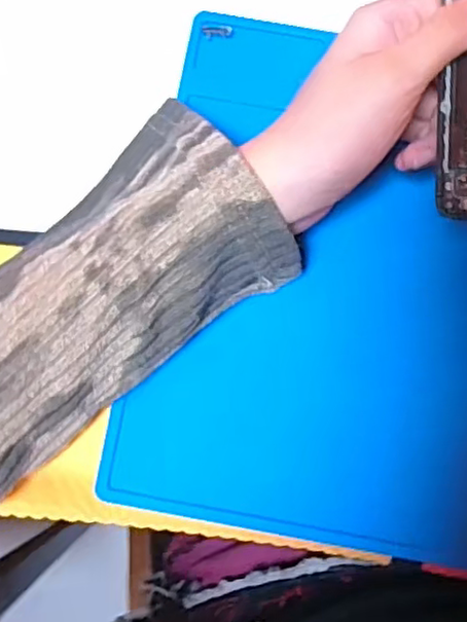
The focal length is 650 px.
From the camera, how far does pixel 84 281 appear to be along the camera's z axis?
24.6 cm

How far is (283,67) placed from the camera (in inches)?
11.75

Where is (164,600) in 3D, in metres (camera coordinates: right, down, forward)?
(-0.044, 0.193, 0.468)

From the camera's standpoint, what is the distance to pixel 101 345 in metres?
0.263

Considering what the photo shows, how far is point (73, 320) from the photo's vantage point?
251 millimetres

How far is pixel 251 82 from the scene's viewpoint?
0.300 m

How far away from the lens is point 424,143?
245 mm

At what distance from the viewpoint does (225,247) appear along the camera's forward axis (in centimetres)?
24.6

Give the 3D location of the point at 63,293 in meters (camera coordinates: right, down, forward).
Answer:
(-0.061, -0.008, 0.247)

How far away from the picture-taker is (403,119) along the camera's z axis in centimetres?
22.9

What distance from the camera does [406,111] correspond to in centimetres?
22.7
